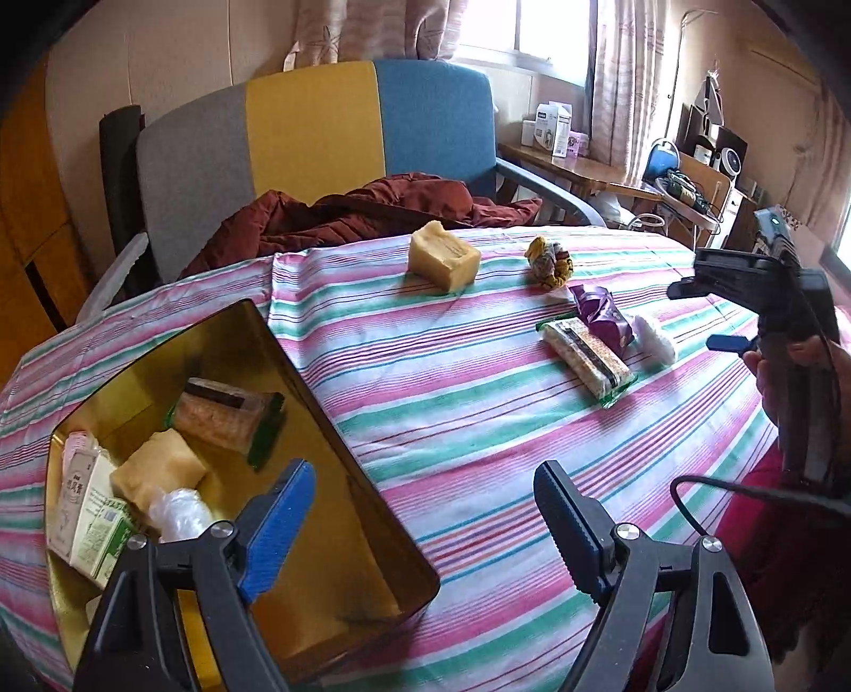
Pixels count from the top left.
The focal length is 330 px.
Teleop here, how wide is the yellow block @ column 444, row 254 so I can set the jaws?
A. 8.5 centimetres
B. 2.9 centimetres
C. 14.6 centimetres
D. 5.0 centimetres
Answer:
A. 8.5 centimetres
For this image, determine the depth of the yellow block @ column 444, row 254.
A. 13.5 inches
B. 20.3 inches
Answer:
A. 13.5 inches
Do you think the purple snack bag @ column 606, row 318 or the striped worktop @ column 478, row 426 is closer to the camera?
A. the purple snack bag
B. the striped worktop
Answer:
B. the striped worktop
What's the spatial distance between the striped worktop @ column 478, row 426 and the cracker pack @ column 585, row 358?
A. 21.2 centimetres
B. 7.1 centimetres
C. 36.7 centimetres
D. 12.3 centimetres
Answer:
D. 12.3 centimetres
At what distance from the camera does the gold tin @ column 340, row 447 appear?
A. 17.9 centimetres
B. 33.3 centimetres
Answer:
A. 17.9 centimetres
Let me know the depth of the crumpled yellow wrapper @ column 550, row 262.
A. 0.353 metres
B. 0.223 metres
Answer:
A. 0.353 metres
